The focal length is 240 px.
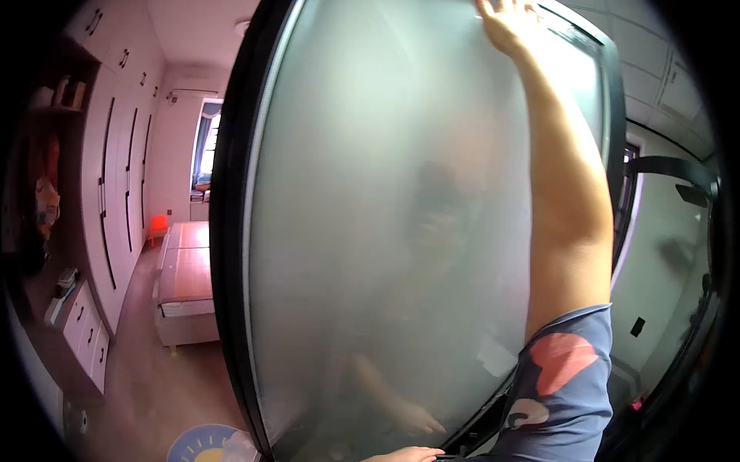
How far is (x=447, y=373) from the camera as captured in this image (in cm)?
51.6

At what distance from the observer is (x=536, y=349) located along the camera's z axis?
13.0cm

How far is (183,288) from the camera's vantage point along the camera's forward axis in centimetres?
139.3

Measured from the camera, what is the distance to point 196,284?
146.4 centimetres

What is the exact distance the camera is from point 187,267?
1616mm

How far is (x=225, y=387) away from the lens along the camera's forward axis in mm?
1070

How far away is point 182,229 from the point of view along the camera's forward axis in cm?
230.6

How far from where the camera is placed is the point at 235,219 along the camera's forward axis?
1.233 feet

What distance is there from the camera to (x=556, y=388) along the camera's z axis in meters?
0.099

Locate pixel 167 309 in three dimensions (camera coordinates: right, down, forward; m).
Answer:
(-1.460, 0.530, 1.234)

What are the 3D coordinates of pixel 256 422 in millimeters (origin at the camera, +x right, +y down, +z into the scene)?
(-398, 681, 603)
